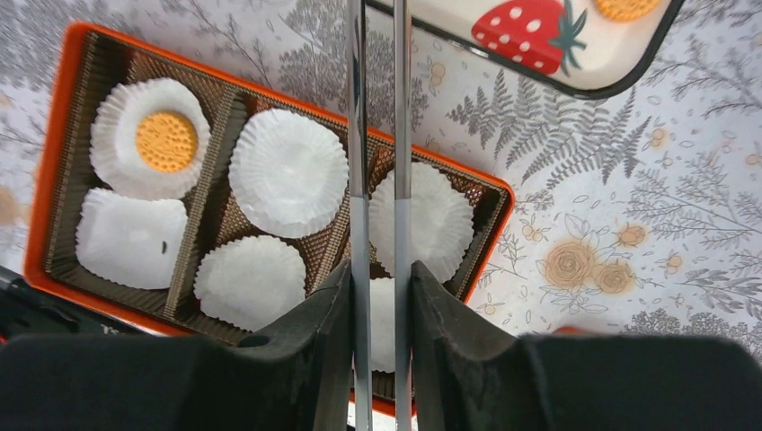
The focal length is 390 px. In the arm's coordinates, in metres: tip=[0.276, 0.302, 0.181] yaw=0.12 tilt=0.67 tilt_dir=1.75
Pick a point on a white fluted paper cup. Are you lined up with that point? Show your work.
White fluted paper cup: at (289, 166)
Spot straight below the gripper: (394, 200)
Error right in the image ≈ -0.084 m
Error up in the image ≈ 0.026 m
Image right, in the arm's axes = (cos(yaw), sin(yaw)) = (cos(0.12), sin(0.12)) = (0.993, 0.120)
Image up, in the arm's axes = (-sin(yaw), cos(yaw)) = (-0.120, 0.993)
Move = error right · image right + error up · image up = -0.084 · (0.993, 0.120) + 0.026 · (-0.120, 0.993) = (-0.087, 0.016) m
Goal = tip + move = (0.276, 0.302) + (-0.087, 0.016) = (0.189, 0.318) m
Distance to move = √((-0.087)² + 0.016²) = 0.088 m
Lined up (within 0.02 m)? 0.088 ≥ 0.02, so no
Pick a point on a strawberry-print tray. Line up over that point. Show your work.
Strawberry-print tray: at (586, 53)
Spot straight below the gripper: (394, 200)
Error right in the image ≈ 0.145 m
Error up in the image ≈ 0.111 m
Image right, in the arm's axes = (cos(yaw), sin(yaw)) = (cos(0.12), sin(0.12)) = (0.993, 0.120)
Image up, in the arm's axes = (-sin(yaw), cos(yaw)) = (-0.120, 0.993)
Move = error right · image right + error up · image up = 0.145 · (0.993, 0.120) + 0.111 · (-0.120, 0.993) = (0.131, 0.128) m
Goal = tip + move = (0.276, 0.302) + (0.131, 0.128) = (0.407, 0.430) m
Distance to move = √(0.131² + 0.128²) = 0.183 m
Lined up before moving (within 0.02 m)? 0.183 ≥ 0.02, so no
